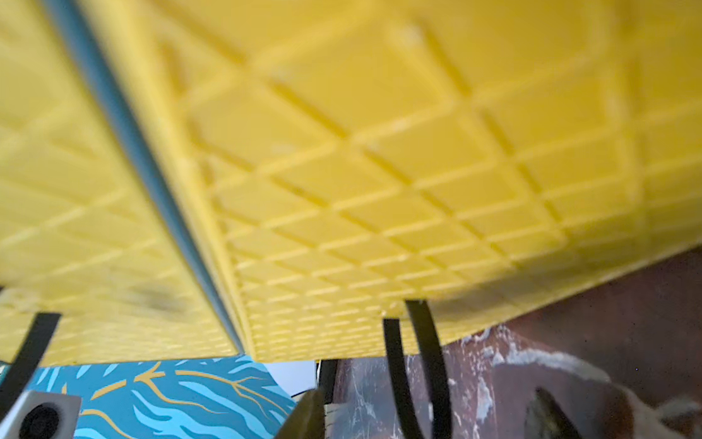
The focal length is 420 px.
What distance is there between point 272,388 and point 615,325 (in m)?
0.64

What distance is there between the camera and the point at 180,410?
650 millimetres

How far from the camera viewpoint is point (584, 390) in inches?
3.64

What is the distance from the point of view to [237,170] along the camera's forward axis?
0.05 m

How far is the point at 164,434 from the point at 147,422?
0.087ft

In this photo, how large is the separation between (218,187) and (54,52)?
0.02 meters

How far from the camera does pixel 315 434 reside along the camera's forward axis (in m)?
0.09

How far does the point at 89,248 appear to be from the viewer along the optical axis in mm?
69

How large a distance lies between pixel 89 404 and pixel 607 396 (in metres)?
0.69

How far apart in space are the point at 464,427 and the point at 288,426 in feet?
0.30

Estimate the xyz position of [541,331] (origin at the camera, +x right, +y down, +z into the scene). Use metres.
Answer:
(0.051, 0.027, 0.110)

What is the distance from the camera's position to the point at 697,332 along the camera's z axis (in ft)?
0.21

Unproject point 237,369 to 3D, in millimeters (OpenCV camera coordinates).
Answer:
(-154, 194, 672)

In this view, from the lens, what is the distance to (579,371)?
0.09 m

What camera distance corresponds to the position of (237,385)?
0.67 m

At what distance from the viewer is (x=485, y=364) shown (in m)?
0.14

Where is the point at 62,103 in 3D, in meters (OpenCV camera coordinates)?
(-0.026, -0.010, 0.043)
